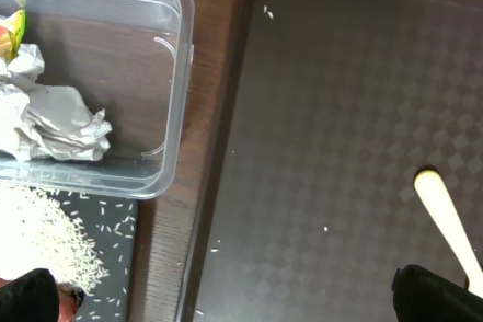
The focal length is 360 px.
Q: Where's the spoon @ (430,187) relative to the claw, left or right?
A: right
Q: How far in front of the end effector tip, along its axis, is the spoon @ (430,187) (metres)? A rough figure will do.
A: 0.20 m
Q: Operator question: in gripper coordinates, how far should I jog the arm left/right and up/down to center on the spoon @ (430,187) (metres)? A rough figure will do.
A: right 0.18 m, down 0.09 m
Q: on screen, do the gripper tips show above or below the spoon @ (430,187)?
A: below
